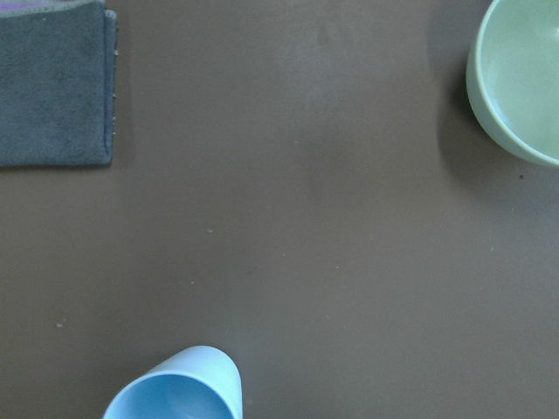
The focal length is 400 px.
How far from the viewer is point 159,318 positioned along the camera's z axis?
11.74 inches

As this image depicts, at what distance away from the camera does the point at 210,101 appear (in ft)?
1.006

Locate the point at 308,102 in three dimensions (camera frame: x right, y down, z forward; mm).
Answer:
(21, -80, 306)

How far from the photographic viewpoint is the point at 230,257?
0.300 m

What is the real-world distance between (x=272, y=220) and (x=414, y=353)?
0.468 feet

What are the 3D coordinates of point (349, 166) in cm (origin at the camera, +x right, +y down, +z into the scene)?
(5.2, -3.1, 30.3)

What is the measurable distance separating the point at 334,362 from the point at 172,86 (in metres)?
0.239

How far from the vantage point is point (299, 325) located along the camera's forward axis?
0.974ft

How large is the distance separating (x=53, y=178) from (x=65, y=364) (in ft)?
0.455

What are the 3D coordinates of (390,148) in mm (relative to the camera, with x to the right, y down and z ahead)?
(83, -45, 303)

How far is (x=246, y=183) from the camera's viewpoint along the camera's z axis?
0.994ft

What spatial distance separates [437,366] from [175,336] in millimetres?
192

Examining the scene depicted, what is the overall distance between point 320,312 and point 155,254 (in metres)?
0.130

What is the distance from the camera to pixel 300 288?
0.979 feet

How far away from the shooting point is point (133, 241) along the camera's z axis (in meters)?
0.301

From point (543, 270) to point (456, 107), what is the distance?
13.6cm

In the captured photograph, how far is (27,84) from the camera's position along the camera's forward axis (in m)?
0.298

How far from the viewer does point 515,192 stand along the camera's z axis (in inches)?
11.83
